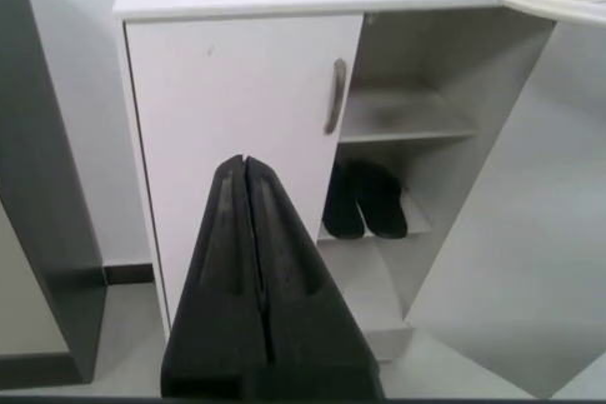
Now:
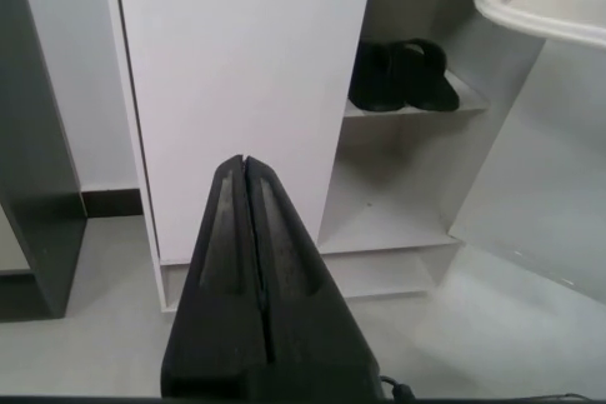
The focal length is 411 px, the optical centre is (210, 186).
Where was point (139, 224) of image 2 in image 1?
[151, 289]
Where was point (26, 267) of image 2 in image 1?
[66, 349]
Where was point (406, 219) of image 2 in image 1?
[372, 305]
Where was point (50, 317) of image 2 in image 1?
[81, 382]
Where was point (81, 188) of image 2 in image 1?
[103, 262]
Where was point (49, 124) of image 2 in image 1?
[81, 224]
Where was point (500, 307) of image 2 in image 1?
[450, 373]
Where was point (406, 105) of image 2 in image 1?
[367, 232]
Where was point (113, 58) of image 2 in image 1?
[133, 171]
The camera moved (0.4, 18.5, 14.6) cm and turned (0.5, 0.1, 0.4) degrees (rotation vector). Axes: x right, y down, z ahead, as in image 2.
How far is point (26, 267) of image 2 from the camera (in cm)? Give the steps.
Match in image 1: (66, 349)
Lens distortion: small
Corrected for the turn = (66, 349) rotated by (-0.5, -0.1, -0.4) degrees = (66, 354)
Disparity in y = 354 - 267 = 87 px
Pixels from centre = 354 - 186 = 168 px
Depth = (focal length * move down - pixels from centre * move ahead) / disparity = (411 * 18.5 - 168 * 14.6) / 87 = (7603.5 - 2452.8) / 87 = 5150.7 / 87 = 59.2 cm
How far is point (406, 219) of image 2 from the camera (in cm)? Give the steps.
Match in image 1: (372, 305)
Lens distortion: small
Corrected for the turn = (372, 305) rotated by (-0.5, -0.1, -0.4) degrees = (372, 308)
Disparity in y = 308 - 219 = 89 px
Pixels from centre = 308 - 186 = 122 px
Depth = (focal length * move down - pixels from centre * move ahead) / disparity = (411 * 18.5 - 122 * 14.6) / 89 = (7603.5 - 1781.2) / 89 = 5822.3 / 89 = 65.4 cm
